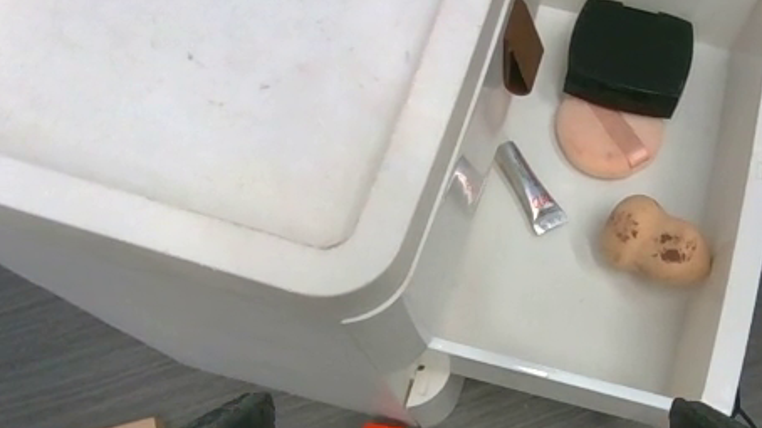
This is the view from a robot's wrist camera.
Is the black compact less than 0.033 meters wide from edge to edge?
No.
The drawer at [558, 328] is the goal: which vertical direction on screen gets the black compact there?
down
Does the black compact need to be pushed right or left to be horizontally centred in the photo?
left
